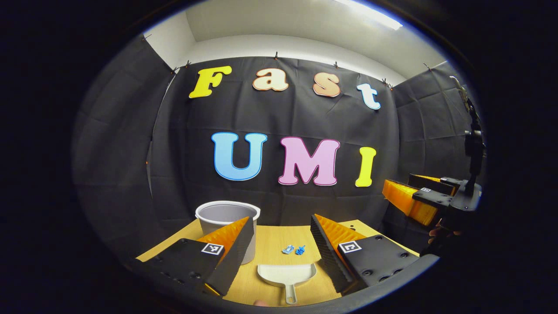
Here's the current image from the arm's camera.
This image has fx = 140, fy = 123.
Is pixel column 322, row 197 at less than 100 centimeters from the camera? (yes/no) Yes
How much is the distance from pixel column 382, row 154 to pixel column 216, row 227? Approx. 111.4 centimeters
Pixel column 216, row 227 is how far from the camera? Approx. 34.8 centimeters
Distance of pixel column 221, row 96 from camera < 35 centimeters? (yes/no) No
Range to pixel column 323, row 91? Approx. 87.2 centimeters
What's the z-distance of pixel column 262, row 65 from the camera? Approx. 87.2 centimeters
